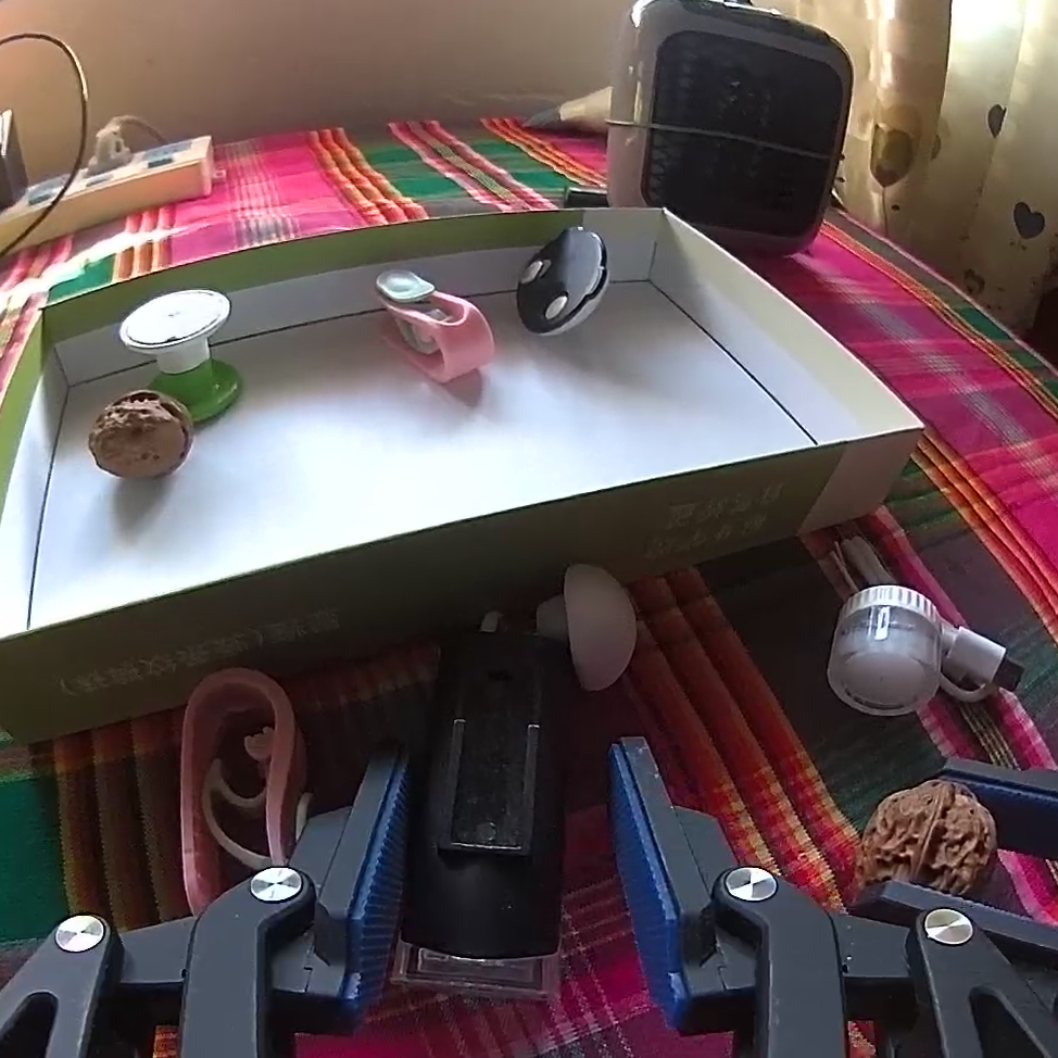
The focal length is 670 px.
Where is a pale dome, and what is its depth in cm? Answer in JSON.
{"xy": [597, 626], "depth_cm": 12.8}
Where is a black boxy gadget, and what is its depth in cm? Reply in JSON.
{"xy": [489, 793], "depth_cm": 10.4}
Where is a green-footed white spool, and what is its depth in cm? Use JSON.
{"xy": [179, 343], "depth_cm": 16.2}
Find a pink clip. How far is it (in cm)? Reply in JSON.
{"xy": [432, 331], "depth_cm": 19.0}
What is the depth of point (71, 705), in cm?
11.4
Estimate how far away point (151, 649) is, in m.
0.11
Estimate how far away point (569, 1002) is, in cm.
10.3
